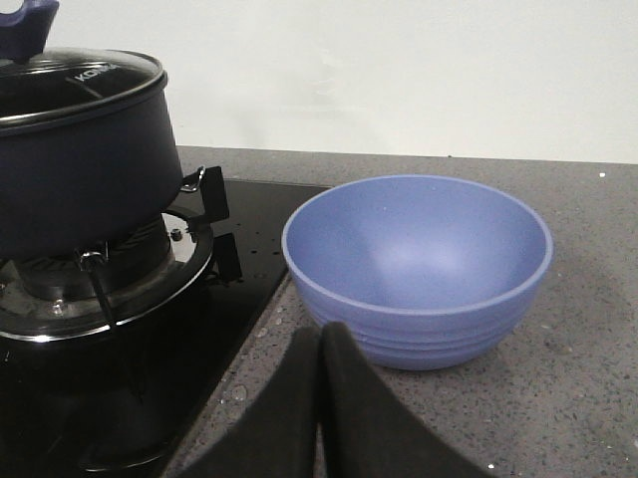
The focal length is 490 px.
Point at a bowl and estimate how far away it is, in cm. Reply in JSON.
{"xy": [431, 264], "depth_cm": 33.9}
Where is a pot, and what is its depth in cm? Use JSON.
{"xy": [90, 161], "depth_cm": 27.9}
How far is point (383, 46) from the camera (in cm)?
52.6
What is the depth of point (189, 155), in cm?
60.2
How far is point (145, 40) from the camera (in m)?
0.601
